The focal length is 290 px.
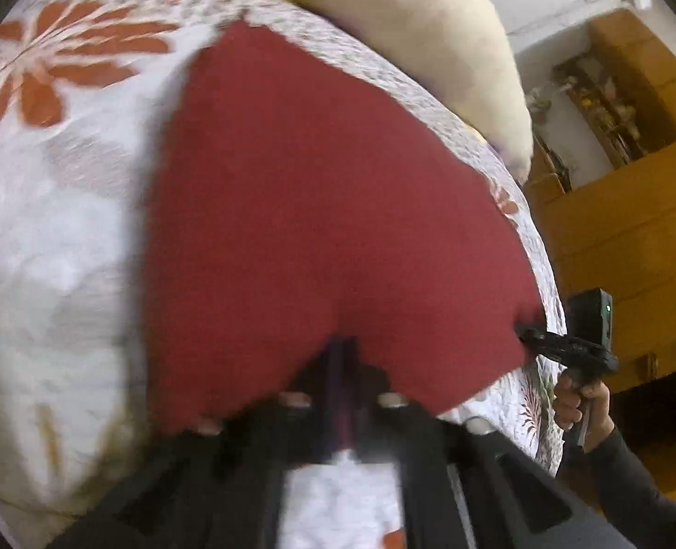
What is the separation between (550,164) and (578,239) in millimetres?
537

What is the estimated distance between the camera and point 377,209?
0.560 feet

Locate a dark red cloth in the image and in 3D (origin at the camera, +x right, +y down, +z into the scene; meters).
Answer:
(321,213), at (-0.009, -0.031, 0.142)

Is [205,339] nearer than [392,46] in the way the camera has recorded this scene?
Yes

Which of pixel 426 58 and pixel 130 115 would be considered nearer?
pixel 130 115

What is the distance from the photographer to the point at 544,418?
1.031 feet

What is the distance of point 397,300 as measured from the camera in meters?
0.158

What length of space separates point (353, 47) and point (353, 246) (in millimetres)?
367

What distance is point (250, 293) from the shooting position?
10.7cm

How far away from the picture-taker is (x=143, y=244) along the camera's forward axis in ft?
0.288

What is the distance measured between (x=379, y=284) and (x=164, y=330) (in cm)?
10.9

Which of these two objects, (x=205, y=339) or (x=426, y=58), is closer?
(x=205, y=339)

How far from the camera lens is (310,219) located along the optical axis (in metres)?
0.137

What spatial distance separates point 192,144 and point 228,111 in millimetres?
32

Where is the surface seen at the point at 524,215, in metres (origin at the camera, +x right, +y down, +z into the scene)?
(0.506, -0.161, 0.637)

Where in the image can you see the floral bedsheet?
[61, 232]

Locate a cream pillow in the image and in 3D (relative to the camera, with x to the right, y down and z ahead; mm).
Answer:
[432,42], at (161, -399, 344)

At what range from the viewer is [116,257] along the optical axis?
0.076 metres

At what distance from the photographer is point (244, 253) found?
0.110 meters

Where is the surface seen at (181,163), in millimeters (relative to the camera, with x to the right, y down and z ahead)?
(-69, -49, 105)
